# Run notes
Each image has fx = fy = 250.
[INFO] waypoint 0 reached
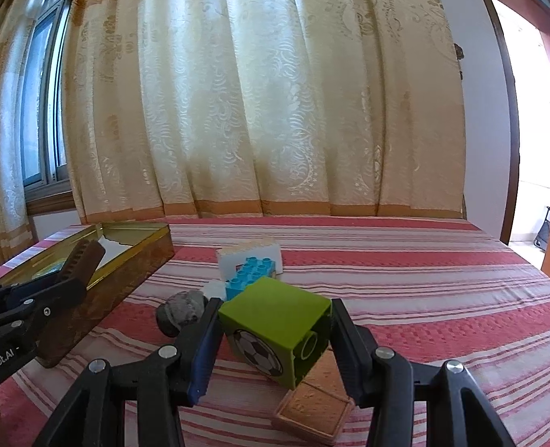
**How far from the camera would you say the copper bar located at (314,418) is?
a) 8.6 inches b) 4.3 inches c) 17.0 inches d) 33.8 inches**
b

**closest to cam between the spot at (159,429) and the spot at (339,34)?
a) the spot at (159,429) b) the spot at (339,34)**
a

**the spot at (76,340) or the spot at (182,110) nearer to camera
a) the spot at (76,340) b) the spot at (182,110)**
a

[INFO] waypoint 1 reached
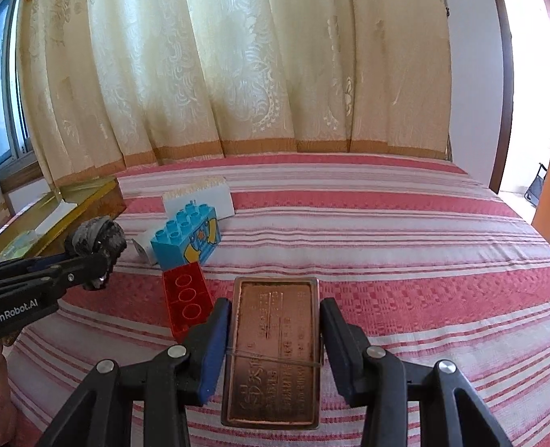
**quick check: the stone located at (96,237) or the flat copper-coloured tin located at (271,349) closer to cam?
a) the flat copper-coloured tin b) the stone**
a

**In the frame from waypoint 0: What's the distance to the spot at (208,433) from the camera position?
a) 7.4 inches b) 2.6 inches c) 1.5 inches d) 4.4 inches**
d

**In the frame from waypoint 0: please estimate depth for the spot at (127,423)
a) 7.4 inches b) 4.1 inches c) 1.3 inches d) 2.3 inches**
b

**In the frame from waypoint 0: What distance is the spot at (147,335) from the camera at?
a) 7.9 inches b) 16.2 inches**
a

